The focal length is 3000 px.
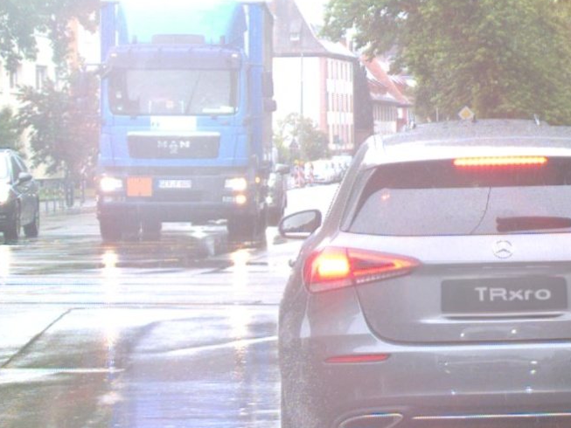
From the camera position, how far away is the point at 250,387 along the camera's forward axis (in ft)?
36.4

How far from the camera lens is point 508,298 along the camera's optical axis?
11.1 meters

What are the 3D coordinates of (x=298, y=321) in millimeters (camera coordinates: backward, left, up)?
(-11073, -49, -392)

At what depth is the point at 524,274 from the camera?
11.1m

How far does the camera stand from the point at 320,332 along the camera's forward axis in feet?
36.4

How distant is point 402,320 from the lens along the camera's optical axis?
11.1m

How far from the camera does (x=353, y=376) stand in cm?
1109

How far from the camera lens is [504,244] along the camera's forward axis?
11062 mm

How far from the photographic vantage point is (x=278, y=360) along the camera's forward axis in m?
11.1

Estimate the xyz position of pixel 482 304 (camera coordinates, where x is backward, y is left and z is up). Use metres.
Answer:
(-11.14, -0.73, -0.34)

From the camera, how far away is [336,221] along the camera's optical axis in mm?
11129

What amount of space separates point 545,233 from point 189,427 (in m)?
1.50

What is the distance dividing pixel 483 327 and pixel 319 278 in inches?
24.8

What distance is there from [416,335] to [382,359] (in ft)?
0.51

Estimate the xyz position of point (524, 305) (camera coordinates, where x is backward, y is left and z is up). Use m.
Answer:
(-11.14, -0.89, -0.34)
